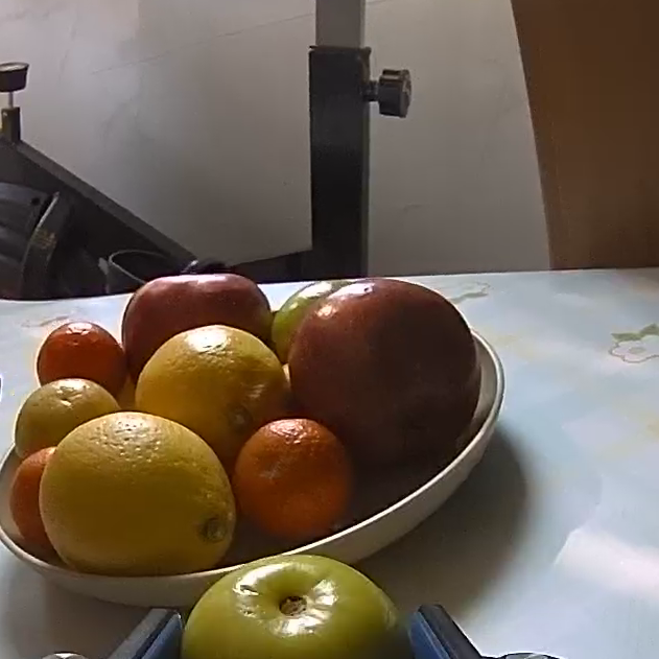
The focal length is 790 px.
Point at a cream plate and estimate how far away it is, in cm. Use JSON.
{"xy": [381, 523], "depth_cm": 21.4}
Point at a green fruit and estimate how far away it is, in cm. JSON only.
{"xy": [293, 651], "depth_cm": 12.4}
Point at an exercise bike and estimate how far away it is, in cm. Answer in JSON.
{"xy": [21, 227], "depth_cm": 101.0}
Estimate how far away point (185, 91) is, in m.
1.137
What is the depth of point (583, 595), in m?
0.204
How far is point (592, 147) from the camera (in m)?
0.413
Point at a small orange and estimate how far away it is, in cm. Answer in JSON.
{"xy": [293, 476], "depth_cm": 23.9}
